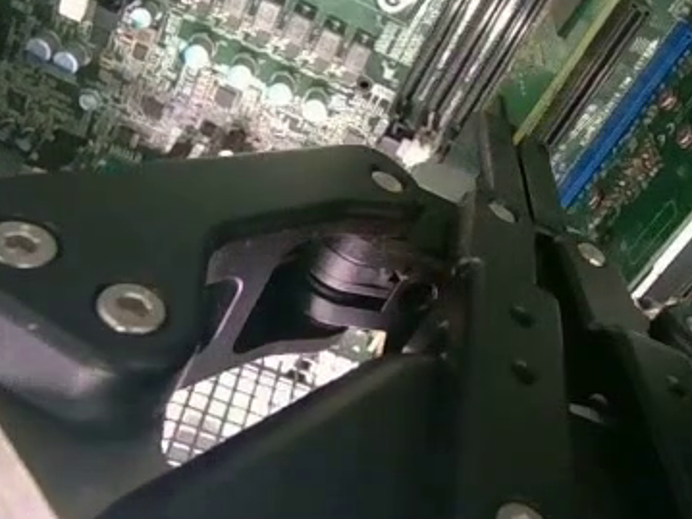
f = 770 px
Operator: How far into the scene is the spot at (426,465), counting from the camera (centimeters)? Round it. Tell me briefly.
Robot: Estimated at 8 cm.
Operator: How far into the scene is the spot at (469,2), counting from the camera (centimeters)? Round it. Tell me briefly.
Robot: Estimated at 23 cm.
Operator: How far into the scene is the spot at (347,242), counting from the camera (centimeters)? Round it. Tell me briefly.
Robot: Estimated at 12 cm.
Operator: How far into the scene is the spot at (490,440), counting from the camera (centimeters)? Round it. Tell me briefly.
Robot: Estimated at 7 cm.
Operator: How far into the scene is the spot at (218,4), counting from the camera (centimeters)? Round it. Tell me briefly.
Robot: Estimated at 24 cm.
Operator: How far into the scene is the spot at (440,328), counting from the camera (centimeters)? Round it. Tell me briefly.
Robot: Estimated at 10 cm.
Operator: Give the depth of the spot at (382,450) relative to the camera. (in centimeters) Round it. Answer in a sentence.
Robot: I'd say 8 cm.
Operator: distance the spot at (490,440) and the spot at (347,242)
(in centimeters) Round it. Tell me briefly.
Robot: Around 5 cm.
